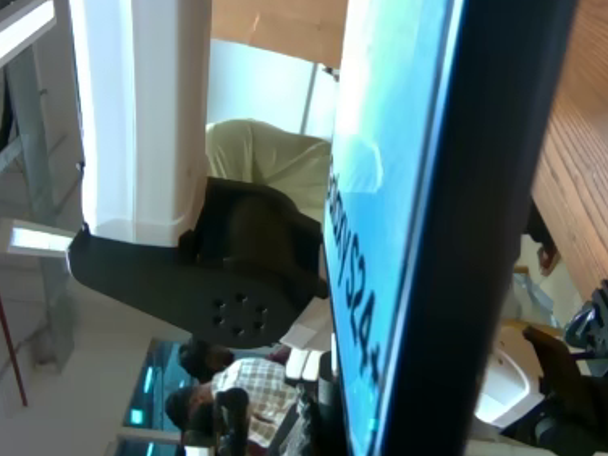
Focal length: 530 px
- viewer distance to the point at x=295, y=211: 35.0 centimetres
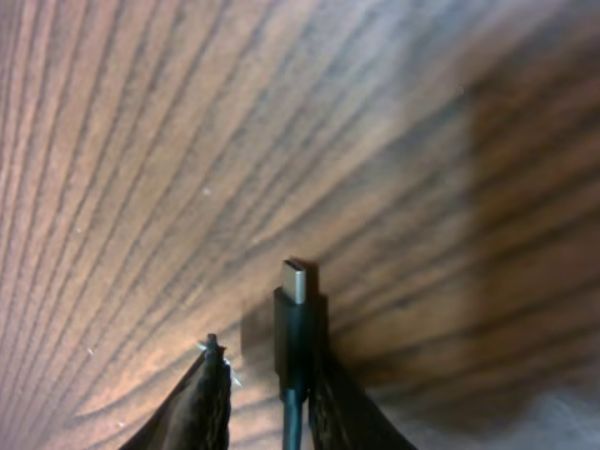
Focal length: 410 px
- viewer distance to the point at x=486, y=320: 7.6 centimetres
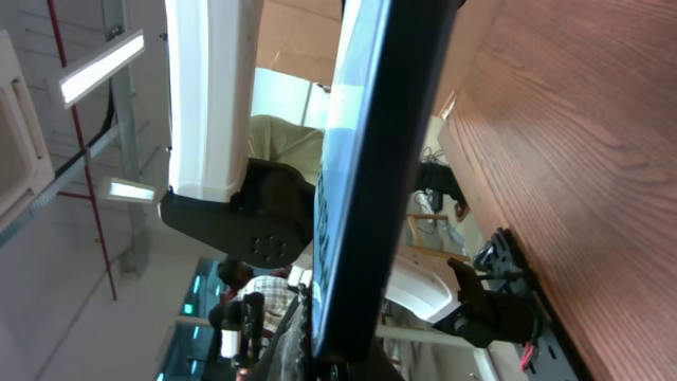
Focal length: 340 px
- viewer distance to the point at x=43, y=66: 236.3 centimetres
